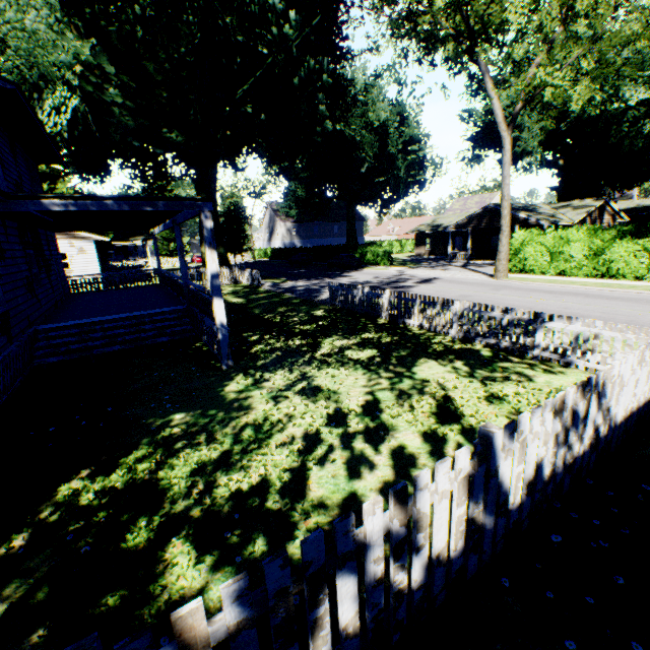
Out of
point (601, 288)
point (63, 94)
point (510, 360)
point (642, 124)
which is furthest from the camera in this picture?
point (642, 124)

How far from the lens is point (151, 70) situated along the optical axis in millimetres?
19594

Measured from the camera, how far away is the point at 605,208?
112 feet

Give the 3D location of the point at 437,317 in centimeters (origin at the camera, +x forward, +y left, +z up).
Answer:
(1109, -383, 26)

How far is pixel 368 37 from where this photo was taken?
1864cm

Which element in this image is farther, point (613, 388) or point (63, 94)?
point (63, 94)

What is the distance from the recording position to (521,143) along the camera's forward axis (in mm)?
35375

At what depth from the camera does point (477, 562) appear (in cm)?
334

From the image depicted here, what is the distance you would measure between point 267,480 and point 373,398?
3.03 m

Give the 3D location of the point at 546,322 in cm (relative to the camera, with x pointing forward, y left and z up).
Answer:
(812, -554, 6)

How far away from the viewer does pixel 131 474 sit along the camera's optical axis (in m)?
5.09

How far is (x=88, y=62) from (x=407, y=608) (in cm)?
2678

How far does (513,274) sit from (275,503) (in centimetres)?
2505

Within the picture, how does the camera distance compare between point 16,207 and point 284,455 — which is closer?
point 284,455

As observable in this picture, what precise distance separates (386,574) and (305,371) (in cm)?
552

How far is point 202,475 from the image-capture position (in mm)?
4930

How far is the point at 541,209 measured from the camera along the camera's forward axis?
33500mm

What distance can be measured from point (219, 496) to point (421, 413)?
3861 mm

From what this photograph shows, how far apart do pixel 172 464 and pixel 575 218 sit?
38.3 m

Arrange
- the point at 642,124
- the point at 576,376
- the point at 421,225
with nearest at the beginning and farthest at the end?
the point at 576,376
the point at 642,124
the point at 421,225

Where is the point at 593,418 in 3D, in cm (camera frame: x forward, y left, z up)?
(420, -347, -121)

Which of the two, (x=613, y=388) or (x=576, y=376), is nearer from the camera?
(x=613, y=388)

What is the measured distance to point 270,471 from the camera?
193 inches
